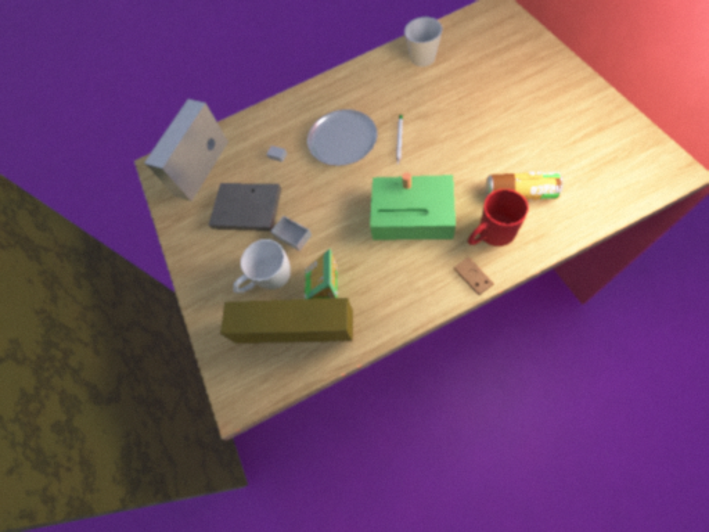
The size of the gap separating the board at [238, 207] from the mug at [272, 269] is 0.058 m.
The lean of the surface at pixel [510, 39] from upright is 90 degrees.
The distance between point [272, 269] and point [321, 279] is 0.133 m.
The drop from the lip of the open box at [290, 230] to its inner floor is 0.021 m.
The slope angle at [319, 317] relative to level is 0 degrees.
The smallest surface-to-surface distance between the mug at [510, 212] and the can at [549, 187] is 0.018 m.
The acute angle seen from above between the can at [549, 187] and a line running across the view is 3 degrees.
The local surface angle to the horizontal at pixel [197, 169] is 90 degrees.
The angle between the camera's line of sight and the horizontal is 65 degrees.
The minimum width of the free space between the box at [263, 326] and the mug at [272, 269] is 0.030 m.
